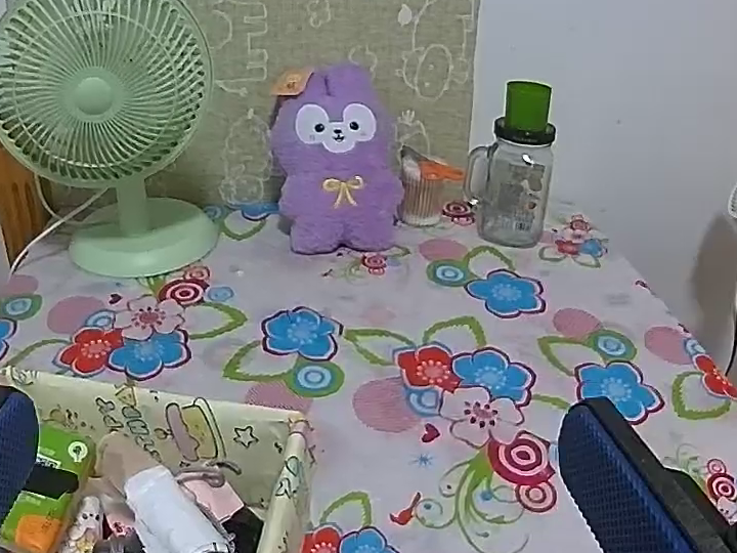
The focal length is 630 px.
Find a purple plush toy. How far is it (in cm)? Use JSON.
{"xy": [337, 163], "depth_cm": 70.3}
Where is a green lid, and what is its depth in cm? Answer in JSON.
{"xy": [527, 108], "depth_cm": 66.8}
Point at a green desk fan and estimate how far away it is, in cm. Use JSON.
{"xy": [113, 132], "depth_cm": 56.7}
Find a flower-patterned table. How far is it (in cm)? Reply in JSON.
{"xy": [492, 418], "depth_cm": 46.4}
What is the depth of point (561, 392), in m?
0.48
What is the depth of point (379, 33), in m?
0.76
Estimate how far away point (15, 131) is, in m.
0.56
